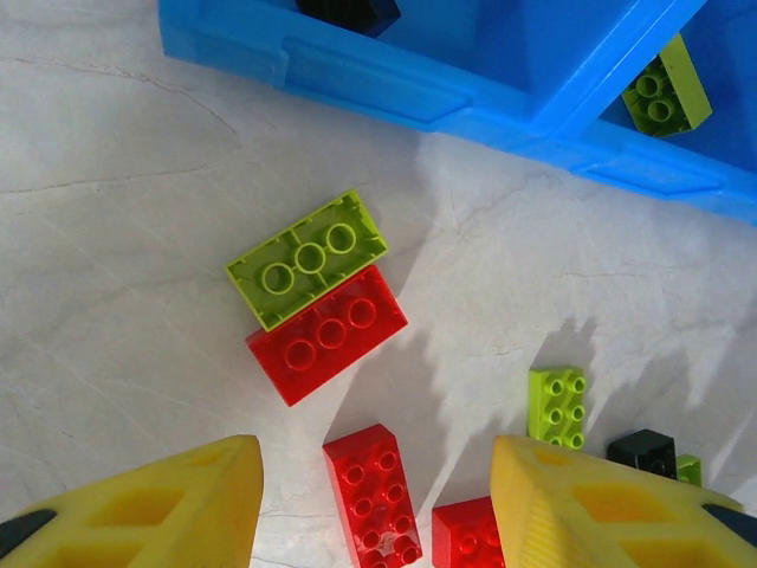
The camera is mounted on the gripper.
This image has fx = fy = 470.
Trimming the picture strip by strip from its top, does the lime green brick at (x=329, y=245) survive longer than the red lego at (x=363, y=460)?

No

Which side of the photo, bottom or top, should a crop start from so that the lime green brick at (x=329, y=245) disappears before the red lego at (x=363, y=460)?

Top

